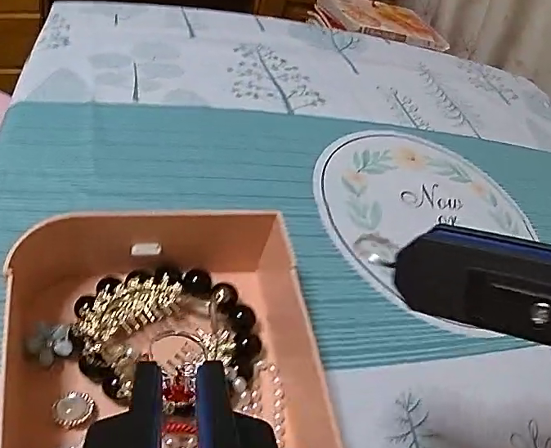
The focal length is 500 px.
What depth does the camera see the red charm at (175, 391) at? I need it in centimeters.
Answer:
Looks like 21.2 centimeters.
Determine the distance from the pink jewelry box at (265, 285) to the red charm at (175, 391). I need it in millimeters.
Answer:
I get 77 millimeters.
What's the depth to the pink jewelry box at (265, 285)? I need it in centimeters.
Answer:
26.4 centimeters, roughly.
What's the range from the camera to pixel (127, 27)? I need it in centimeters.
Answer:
It's about 47.0 centimeters away.
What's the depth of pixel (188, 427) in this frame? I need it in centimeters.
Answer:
About 20.1 centimeters from the camera.
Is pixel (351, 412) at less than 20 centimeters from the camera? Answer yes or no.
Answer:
No
